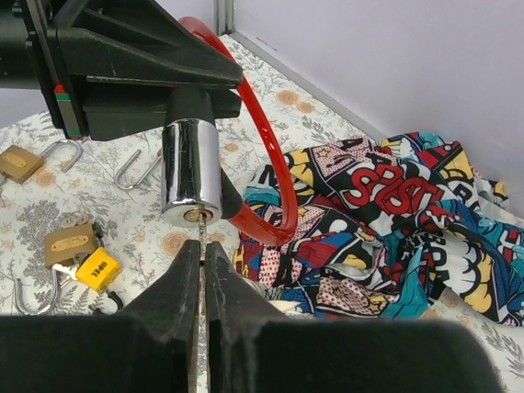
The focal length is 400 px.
1. Estimate depth: the chrome cylinder.
(A) 280 millimeters
(B) 991 millimeters
(C) 149 millimeters
(D) 527 millimeters
(C) 149 millimeters
2. For alignment with the chrome cylinder, what lateral step should the arm take? No need to be exact.
Left by 4 millimeters.
